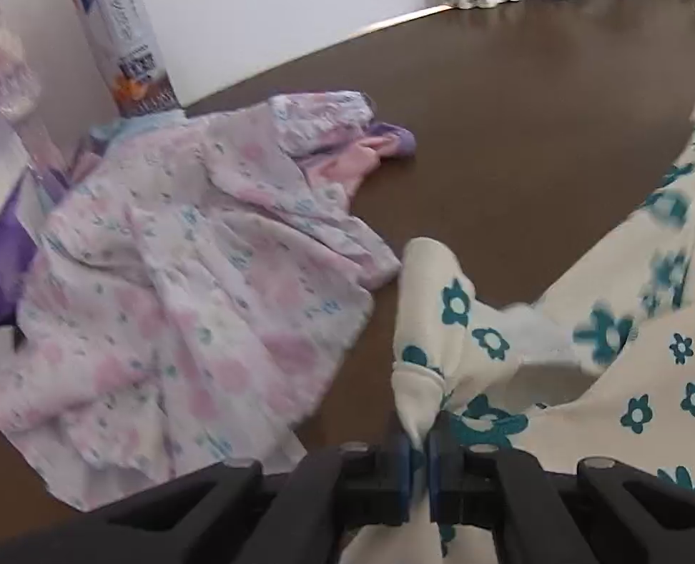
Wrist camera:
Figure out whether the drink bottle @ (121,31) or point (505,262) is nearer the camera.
point (505,262)

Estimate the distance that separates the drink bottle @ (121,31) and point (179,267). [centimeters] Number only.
29.5

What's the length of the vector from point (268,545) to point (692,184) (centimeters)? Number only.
30.8

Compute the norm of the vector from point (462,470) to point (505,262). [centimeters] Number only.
19.5

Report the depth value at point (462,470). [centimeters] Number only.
10.2

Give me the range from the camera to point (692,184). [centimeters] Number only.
26.6

